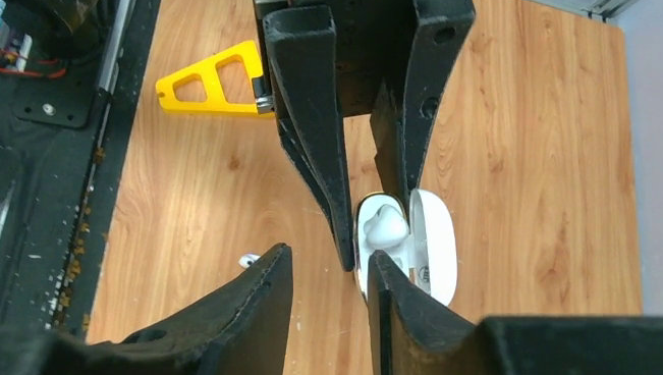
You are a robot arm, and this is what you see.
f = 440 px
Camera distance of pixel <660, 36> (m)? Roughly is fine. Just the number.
0.66

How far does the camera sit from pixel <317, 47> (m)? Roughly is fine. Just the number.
0.14

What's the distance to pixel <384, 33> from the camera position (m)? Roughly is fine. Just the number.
0.16

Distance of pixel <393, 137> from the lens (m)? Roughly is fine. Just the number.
0.19

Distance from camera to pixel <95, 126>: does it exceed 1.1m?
no

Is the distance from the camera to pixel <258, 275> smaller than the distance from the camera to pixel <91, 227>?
yes

